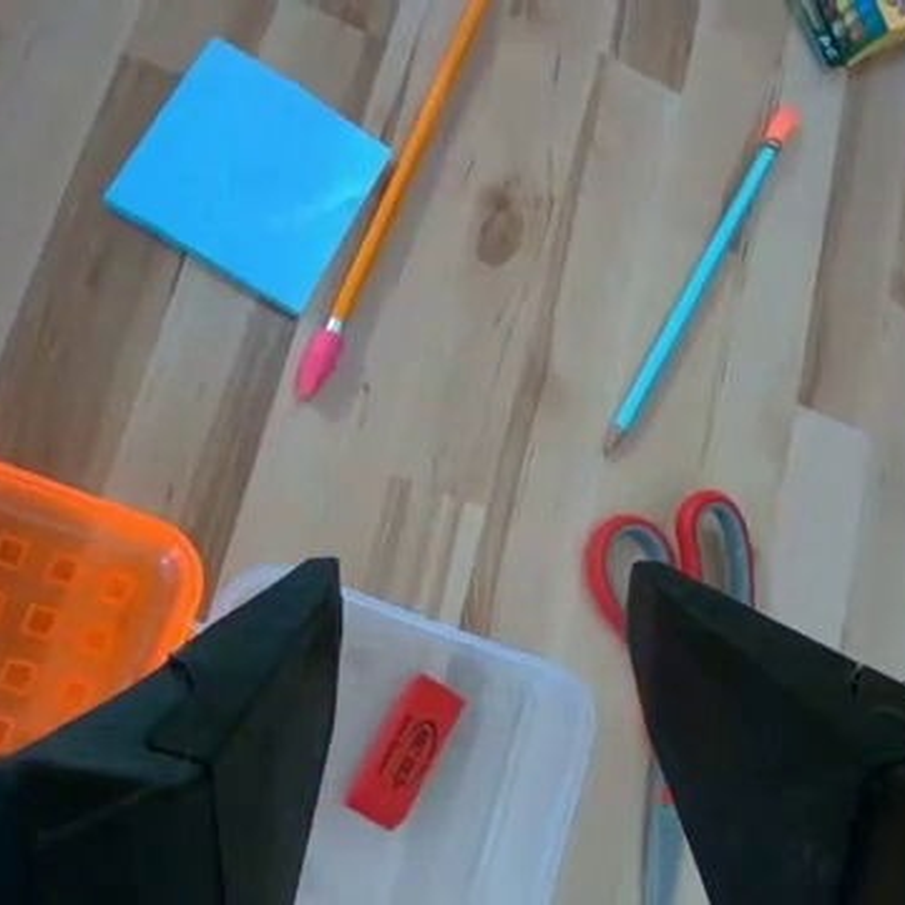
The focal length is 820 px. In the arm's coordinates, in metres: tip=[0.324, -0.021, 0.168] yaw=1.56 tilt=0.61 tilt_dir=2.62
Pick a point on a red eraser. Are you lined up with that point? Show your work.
Red eraser: at (400, 750)
Spot straight below the gripper: (286, 603)
Offset right in the image ≈ 0.039 m
Offset up in the image ≈ -0.050 m
Image right, in the arm's axes = (cos(yaw), sin(yaw)) = (cos(1.56), sin(1.56)) = (0.011, 1.000)
Image up, in the arm's axes = (-sin(yaw), cos(yaw)) = (-1.000, 0.011)
Move = offset right · image right + offset up · image up = 0.039 · (0.011, 1.000) + (-0.050) · (-1.000, 0.011) = (0.050, 0.038) m
Goal = tip + move = (0.324, -0.021) + (0.050, 0.038) = (0.374, 0.017) m
Distance to move = √(0.050² + 0.038²) = 0.063 m
Lined up (within 0.02 m)? 0.063 ≥ 0.02, so no
